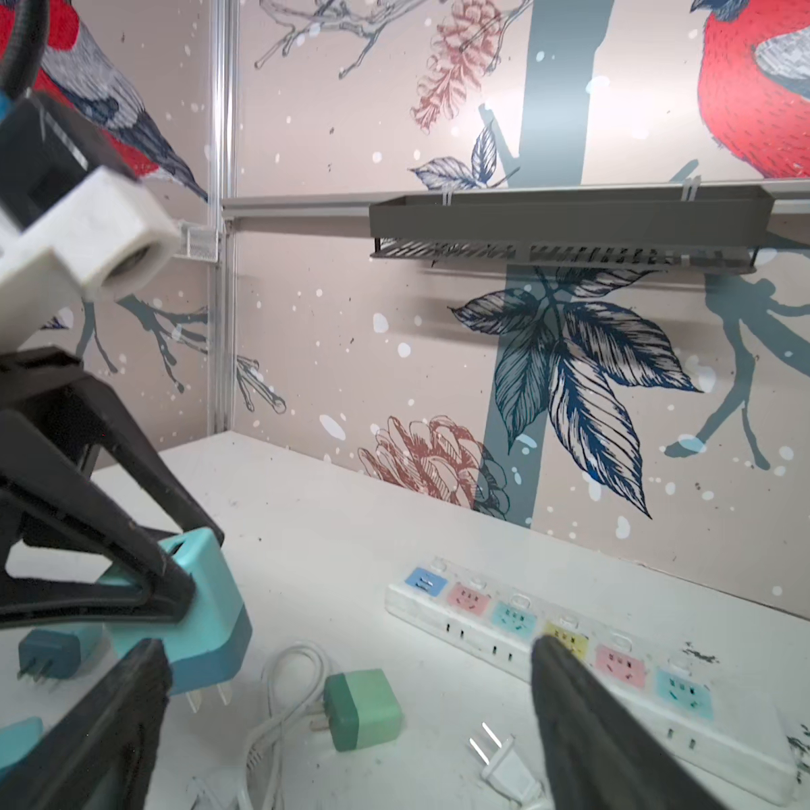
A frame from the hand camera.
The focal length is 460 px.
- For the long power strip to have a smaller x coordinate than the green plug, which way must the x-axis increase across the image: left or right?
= left
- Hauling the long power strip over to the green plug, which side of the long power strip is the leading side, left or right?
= left
